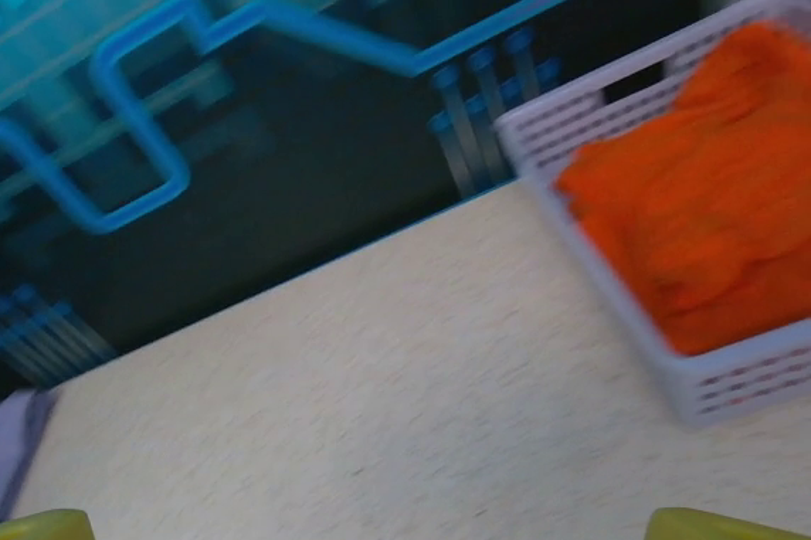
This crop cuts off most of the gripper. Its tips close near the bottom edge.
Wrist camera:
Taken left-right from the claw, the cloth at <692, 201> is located 0.25 meters to the right.
